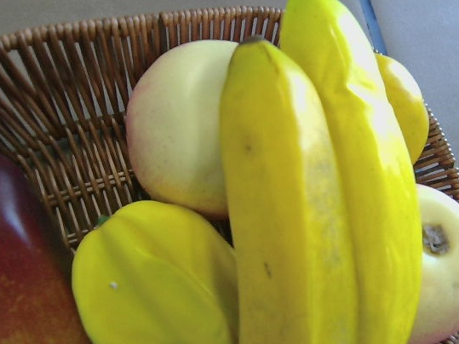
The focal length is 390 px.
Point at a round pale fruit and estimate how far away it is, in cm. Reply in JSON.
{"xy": [173, 109], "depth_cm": 15.5}
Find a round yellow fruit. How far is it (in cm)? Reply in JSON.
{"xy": [404, 94], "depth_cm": 18.5}
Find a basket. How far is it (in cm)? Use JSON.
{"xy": [48, 88], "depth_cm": 18.7}
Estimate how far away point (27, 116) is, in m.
0.19
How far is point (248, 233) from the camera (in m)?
0.12
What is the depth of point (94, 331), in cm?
14.6
